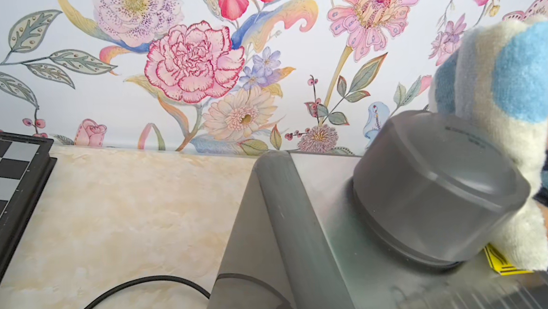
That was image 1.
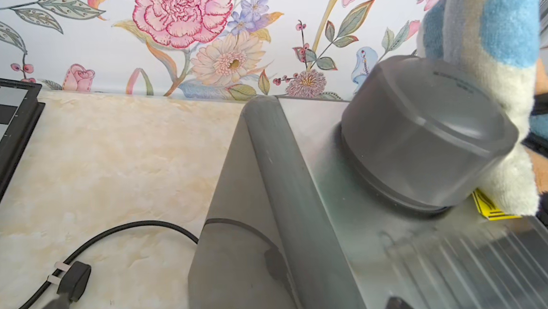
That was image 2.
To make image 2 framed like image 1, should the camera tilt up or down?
up
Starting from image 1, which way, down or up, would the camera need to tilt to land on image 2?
down
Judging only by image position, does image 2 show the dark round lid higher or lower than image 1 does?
higher
